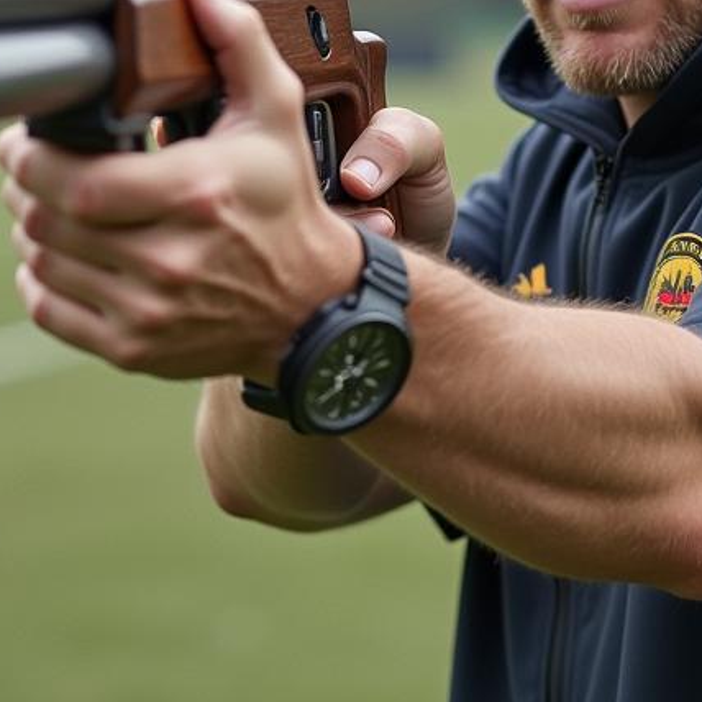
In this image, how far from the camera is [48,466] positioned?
1069cm

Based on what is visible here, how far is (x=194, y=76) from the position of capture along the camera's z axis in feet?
6.26

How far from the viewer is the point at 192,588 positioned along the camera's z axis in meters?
8.55

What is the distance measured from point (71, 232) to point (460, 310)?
400mm

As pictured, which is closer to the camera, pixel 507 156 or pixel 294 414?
pixel 294 414

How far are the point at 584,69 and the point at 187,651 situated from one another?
5.16m

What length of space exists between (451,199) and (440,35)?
121 feet

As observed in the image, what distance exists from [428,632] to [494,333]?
598 centimetres

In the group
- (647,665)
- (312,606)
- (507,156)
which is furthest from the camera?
(312,606)

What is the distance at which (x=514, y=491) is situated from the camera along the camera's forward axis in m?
2.05

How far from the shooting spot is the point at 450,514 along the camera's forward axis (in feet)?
6.85

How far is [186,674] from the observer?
24.5ft

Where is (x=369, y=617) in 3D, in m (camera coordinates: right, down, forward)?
(0.07, 1.03, 8.12)

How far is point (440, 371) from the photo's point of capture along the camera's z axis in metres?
1.99

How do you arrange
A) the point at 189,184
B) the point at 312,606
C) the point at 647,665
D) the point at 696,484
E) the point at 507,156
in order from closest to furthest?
the point at 189,184, the point at 696,484, the point at 647,665, the point at 507,156, the point at 312,606

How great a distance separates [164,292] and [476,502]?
426 millimetres

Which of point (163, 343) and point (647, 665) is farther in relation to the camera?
point (647, 665)

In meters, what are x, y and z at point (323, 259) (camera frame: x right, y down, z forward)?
(-0.02, -0.08, 1.90)

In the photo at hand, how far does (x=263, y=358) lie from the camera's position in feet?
6.32

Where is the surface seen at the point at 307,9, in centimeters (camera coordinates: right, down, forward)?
(-5, -40, 240)

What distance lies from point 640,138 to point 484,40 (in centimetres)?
3908

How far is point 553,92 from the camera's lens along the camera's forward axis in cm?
329
